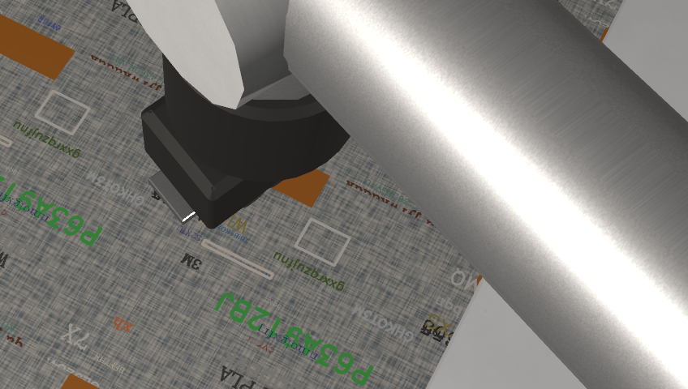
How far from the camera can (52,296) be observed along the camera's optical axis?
5.010 ft

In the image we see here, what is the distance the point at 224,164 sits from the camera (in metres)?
0.49

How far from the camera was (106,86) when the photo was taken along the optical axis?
1.64 metres

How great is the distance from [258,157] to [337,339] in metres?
1.06

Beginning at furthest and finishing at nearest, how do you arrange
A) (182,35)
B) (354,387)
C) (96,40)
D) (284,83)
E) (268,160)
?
(96,40)
(354,387)
(268,160)
(284,83)
(182,35)

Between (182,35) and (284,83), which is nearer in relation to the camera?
(182,35)

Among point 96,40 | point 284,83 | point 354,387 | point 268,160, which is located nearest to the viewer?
point 284,83

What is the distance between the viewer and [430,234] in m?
1.58

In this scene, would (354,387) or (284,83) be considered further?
(354,387)

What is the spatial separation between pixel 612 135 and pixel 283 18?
0.09 metres

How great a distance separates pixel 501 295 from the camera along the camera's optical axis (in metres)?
0.34

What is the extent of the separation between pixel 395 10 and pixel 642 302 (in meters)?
0.09

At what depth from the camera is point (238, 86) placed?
14.33 inches

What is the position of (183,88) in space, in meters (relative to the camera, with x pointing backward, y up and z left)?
(-0.453, 0.034, 0.051)

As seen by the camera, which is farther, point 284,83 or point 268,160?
point 268,160

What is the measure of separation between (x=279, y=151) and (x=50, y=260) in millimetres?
1116

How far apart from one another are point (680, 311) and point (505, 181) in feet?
0.16

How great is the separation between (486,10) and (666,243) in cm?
7.1

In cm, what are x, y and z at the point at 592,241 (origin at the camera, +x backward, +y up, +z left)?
(-30.9, -1.0, -5.4)

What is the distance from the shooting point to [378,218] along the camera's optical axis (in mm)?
1586

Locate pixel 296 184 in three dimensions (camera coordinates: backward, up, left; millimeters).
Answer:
(-1598, 12, 54)

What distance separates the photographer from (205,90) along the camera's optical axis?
0.39 m

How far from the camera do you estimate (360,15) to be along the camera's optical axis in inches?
13.32
